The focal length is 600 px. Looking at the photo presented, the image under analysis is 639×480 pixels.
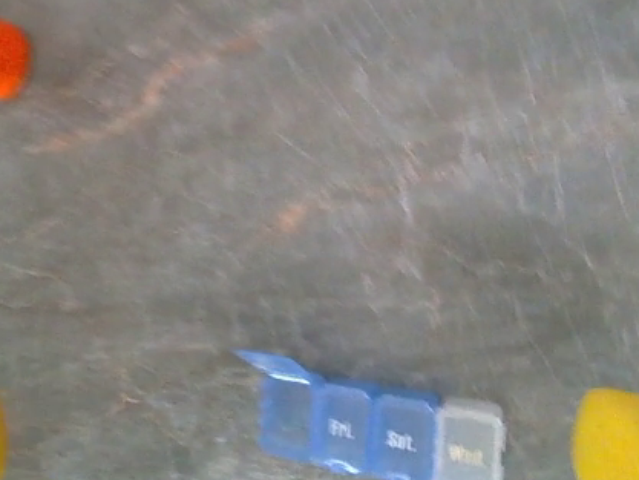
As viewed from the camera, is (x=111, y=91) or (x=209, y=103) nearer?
(x=209, y=103)

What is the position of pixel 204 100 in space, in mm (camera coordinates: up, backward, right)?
(79, -329, -65)

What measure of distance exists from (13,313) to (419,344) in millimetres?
263

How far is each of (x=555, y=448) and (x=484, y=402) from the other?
35 mm

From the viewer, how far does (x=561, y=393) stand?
0.917ft

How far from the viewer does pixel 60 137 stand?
0.364 metres

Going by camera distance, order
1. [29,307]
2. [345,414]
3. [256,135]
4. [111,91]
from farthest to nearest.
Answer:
1. [29,307]
2. [111,91]
3. [256,135]
4. [345,414]

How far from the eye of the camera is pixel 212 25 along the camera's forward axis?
12.79 inches

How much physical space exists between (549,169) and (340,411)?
0.484ft

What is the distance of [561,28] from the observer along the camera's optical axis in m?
0.268

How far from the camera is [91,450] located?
14.52 inches

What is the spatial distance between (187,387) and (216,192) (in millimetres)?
112

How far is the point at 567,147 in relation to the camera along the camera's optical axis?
27.1 cm

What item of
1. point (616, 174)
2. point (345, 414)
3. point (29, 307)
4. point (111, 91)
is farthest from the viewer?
point (29, 307)

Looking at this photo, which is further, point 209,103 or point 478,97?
point 209,103

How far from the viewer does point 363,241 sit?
30.4 centimetres

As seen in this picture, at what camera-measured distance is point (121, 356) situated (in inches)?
14.09

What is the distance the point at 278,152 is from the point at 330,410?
132 mm

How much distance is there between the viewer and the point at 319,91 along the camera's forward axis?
0.307 meters

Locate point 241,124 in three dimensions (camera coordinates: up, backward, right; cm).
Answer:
(6.3, -32.3, -4.3)

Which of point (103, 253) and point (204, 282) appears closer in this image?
point (204, 282)

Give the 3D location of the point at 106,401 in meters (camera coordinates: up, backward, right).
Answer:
(-0.097, -0.363, -0.129)

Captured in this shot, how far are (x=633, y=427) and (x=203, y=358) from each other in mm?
281
